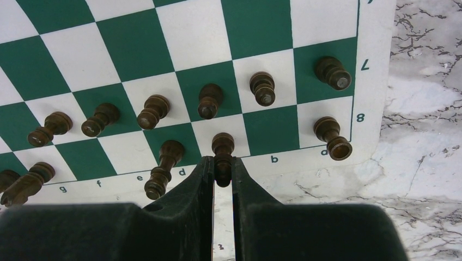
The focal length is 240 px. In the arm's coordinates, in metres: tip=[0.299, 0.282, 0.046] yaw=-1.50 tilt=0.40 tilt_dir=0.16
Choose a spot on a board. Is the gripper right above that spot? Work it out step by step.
Board: at (93, 51)
Going straight down, the gripper lands at: (226, 144)
Error right in the picture ≈ -0.081 m
Error up in the picture ≈ 0.064 m
Picture right, in the arm's axes = (cos(yaw), sin(yaw)) = (cos(-1.50), sin(-1.50)) = (0.071, -0.997)
Picture up, in the arm's axes = (-sin(yaw), cos(yaw)) = (0.997, 0.071)
Move = error right × picture right + error up × picture up = -0.081 × (0.071, -0.997) + 0.064 × (0.997, 0.071) = (0.058, 0.085) m
Goal = tip + move = (0.299, 0.282) + (0.058, 0.085) = (0.357, 0.367) m
Distance to move = √(0.058² + 0.085²) = 0.103 m
Lined up (within 0.02 m)? 0.103 ≥ 0.02, so no
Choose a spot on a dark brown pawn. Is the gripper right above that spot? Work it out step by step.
Dark brown pawn: at (58, 122)
Going straight down, the gripper lands at: (226, 144)
Error right in the picture ≈ -0.116 m
Error up in the picture ≈ 0.018 m
Picture right, in the arm's axes = (cos(yaw), sin(yaw)) = (cos(-1.50), sin(-1.50)) = (0.071, -0.997)
Picture up, in the arm's axes = (-sin(yaw), cos(yaw)) = (0.997, 0.071)
Move = error right × picture right + error up × picture up = -0.116 × (0.071, -0.997) + 0.018 × (0.997, 0.071) = (0.010, 0.117) m
Goal = tip + move = (0.299, 0.282) + (0.010, 0.117) = (0.309, 0.399) m
Distance to move = √(0.010² + 0.117²) = 0.117 m
Lined up (within 0.02 m)? 0.117 ≥ 0.02, so no
